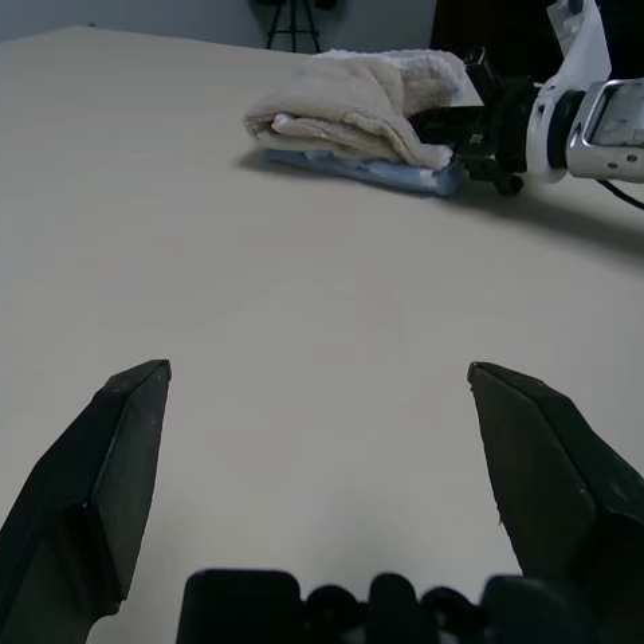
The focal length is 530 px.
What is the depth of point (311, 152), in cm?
47.8
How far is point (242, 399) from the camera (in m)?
0.288
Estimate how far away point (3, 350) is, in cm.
33.3
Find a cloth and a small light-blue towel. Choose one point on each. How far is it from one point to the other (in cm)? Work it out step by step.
Cloth: pixel (348, 103), depth ≈ 41.6 cm
Small light-blue towel: pixel (405, 177), depth ≈ 45.0 cm
Difference in the image plane ≈ 7.3 cm
Depth difference = 45.0 - 41.6 = 3.4 cm
Distance = sqrt(difference in the image plane^2 + depth difference^2) = sqrt(7.3^2 + 3.4^2) = 8.1 cm
